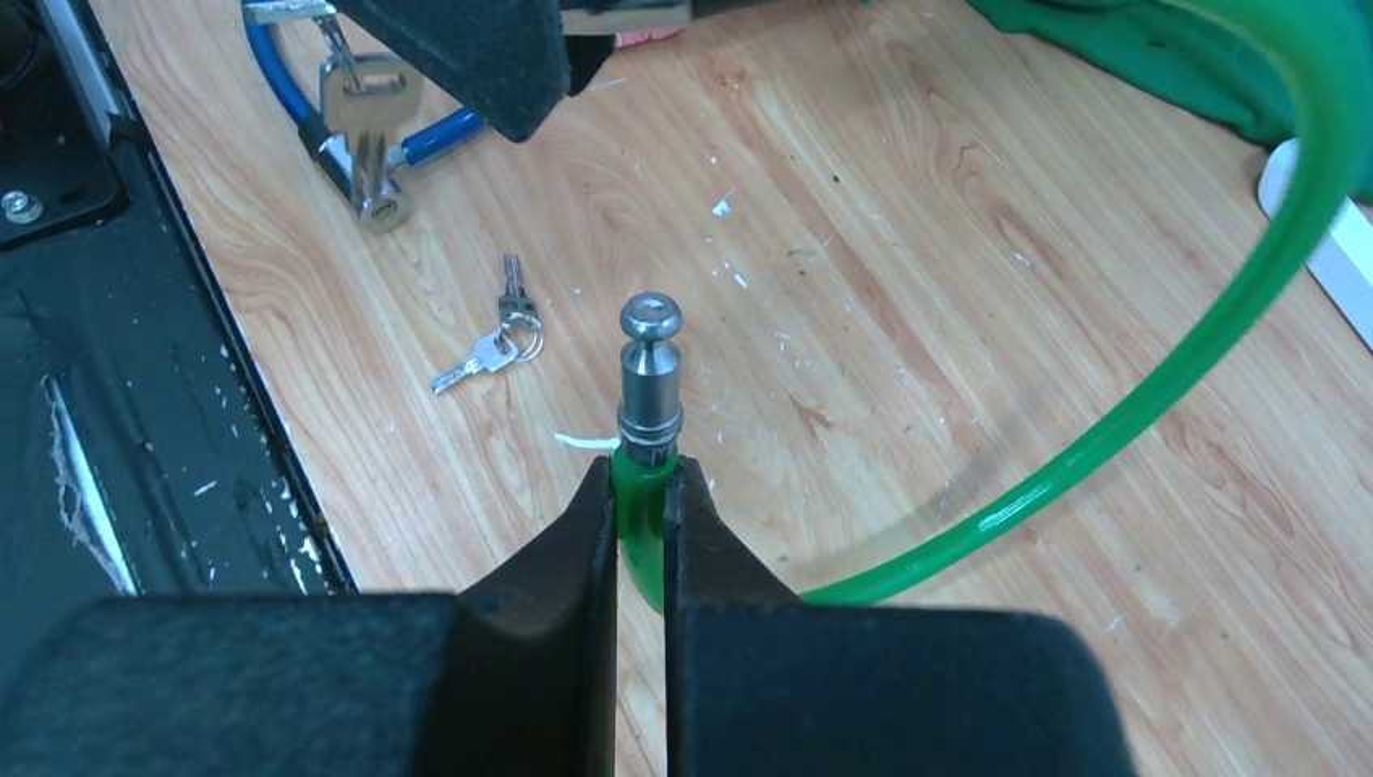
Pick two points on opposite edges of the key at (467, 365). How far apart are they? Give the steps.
Physical size ≈ 4.0 cm
Opposite edges: (431, 386), (512, 341)
Size in the image = √((512 - 431)² + (386 - 341)²) = 93 px
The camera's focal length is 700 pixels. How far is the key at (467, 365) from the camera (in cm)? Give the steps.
Depth = focal length · physical size / size in the image = 700 · 4.0 / 93 = 30.1 cm
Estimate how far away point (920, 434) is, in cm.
32.4
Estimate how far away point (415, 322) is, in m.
0.314
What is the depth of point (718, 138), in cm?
36.5
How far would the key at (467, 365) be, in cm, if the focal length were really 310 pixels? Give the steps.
Depth = focal length · physical size / size in the image = 310 · 4.0 / 93 = 13.3 cm
